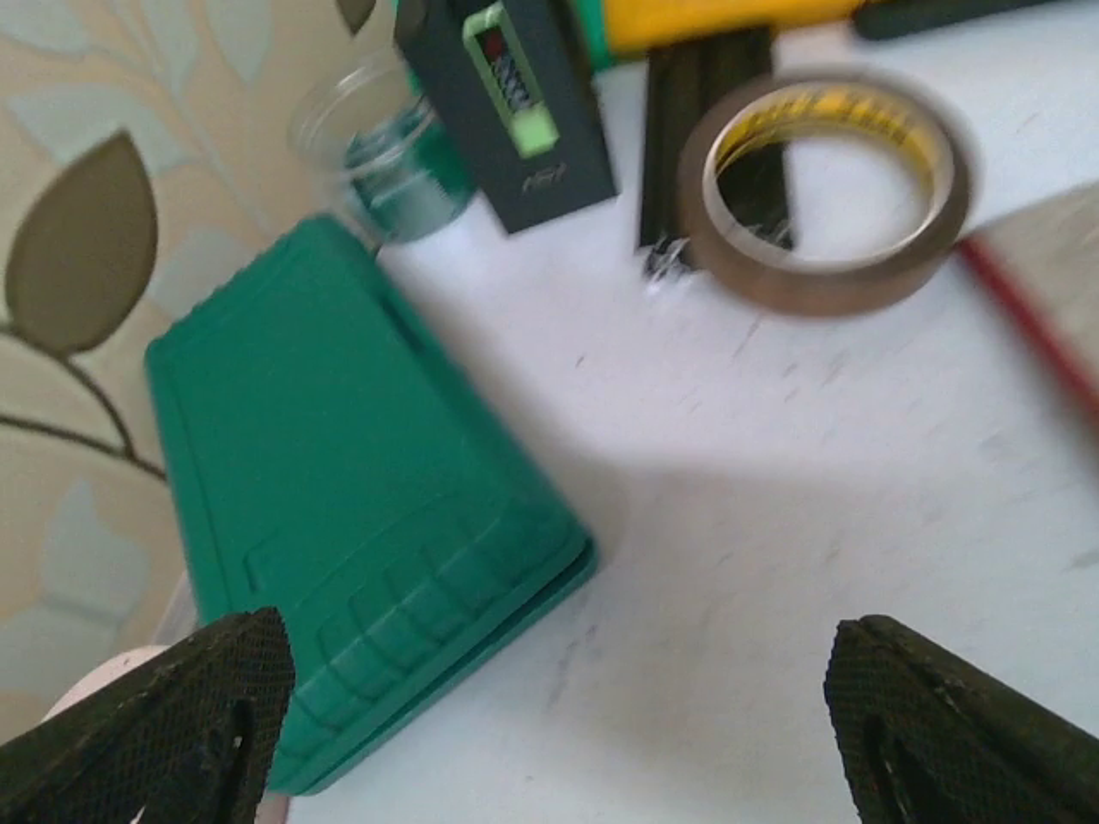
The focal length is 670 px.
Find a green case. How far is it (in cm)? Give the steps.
Position in the image: (352, 493)
Opposite edges: (196, 598), (468, 383)
Size in the image = √((468 − 196)² + (598 − 383)²) = 347 px
Real size ≈ 11.3 cm
Depth = focal length × real size ÷ size in the image = 670 × 11.3 ÷ 347 = 21.8 cm
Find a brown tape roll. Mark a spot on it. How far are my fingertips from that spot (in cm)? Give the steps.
Where the fingertips would meet: at (565, 655), depth ≈ 9.5 cm
Brown tape roll: at (773, 110), depth ≈ 25.8 cm
Forward = object depth − fingertip depth = 25.8 − 9.5 = 16.3 cm
Right of the fingertips ≈ 8.2 cm
Down from the fingertips ≈ -15.4 cm
Total distance = √(forward² + right² + down²) = √(16.3² + 8.2² + (-15.4)²) = 23.9 cm
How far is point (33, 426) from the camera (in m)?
0.295
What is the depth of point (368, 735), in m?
0.204
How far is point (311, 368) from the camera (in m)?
0.252
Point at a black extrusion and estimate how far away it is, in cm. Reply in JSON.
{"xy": [692, 72], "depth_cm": 30.7}
